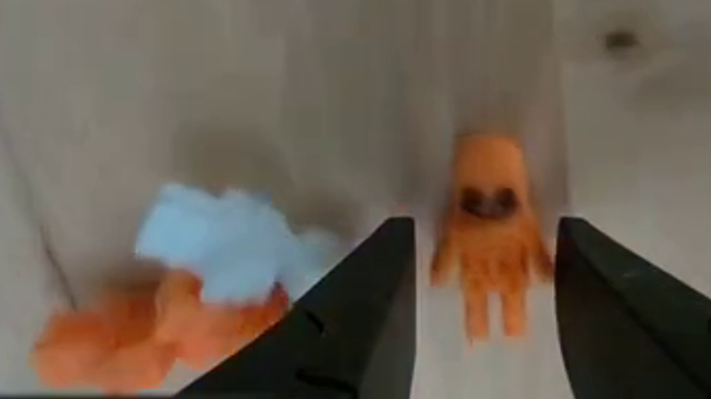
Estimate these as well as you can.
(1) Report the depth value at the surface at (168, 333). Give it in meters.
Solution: 0.117 meters or so.
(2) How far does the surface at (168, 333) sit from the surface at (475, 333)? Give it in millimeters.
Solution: About 51 millimeters.
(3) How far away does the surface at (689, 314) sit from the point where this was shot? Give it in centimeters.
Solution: 7.1 centimeters, roughly.
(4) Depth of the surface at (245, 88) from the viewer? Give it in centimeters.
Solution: It's roughly 11.0 centimeters from the lens.
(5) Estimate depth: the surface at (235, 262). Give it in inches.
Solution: Around 4.3 inches.
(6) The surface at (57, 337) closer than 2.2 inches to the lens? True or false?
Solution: False.
